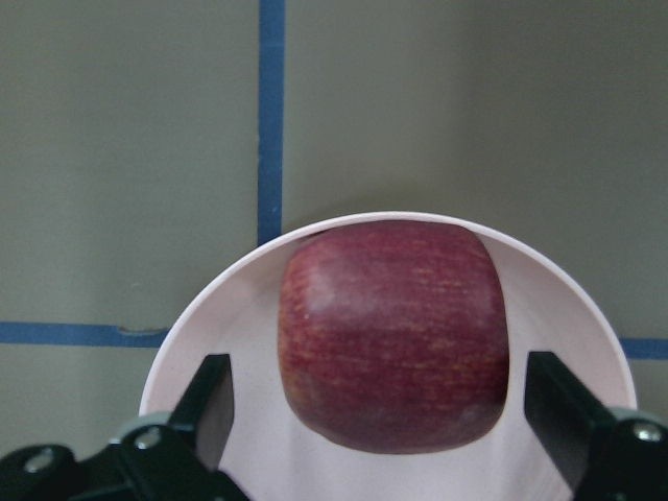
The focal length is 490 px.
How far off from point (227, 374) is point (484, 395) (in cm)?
7.0

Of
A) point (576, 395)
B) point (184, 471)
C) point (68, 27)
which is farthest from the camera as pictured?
point (68, 27)

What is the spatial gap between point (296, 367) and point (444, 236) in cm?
5.6

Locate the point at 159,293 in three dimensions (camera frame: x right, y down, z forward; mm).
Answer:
(-77, 19, 206)

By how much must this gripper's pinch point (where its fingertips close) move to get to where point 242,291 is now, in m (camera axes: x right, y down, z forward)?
(-0.049, -0.022, 0.026)

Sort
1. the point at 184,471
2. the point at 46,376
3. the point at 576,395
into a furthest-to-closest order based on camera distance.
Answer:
the point at 46,376 → the point at 576,395 → the point at 184,471

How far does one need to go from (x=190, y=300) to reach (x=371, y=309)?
0.351 feet

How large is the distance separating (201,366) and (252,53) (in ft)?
0.390

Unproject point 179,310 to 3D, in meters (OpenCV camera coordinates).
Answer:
(-0.069, 0.026, 0.207)

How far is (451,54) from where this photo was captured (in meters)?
0.188

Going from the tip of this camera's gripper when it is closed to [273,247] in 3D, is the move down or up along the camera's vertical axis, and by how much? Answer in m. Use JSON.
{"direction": "up", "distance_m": 0.039}

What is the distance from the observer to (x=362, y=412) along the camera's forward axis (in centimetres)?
13.1

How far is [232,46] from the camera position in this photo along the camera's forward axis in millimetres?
185

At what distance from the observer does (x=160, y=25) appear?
0.602ft

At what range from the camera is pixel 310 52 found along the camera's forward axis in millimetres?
186

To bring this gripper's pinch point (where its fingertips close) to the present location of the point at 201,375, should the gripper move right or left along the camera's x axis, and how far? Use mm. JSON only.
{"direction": "left", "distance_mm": 49}

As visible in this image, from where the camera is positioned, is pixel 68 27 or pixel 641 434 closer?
pixel 641 434

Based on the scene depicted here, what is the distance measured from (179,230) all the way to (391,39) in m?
0.113

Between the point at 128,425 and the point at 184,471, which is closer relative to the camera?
the point at 184,471

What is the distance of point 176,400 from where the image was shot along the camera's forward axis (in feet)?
0.633

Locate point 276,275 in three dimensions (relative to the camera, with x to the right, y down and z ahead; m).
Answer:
(-0.025, 0.010, 0.184)

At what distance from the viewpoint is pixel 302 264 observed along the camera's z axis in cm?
14.0

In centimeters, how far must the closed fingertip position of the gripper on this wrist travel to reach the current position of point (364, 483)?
8.9

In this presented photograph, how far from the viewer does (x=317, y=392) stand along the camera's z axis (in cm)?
13.2

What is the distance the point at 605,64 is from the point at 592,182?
46 millimetres

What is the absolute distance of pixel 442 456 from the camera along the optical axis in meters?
0.216

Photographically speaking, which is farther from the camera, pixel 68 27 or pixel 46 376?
pixel 46 376
